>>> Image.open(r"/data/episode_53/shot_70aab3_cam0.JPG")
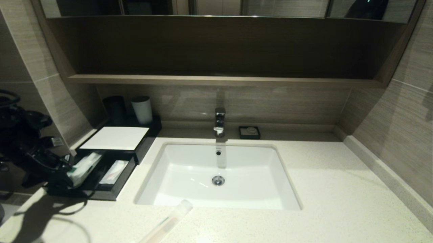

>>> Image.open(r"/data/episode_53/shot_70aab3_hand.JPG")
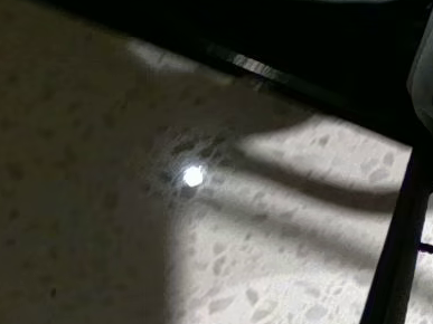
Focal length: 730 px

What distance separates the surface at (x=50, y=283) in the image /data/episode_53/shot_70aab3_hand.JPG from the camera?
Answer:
0.203 meters.
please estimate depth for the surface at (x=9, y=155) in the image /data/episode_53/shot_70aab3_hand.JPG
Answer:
0.184 meters.
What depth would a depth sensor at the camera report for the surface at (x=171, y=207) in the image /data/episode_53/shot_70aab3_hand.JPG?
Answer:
0.192 meters.
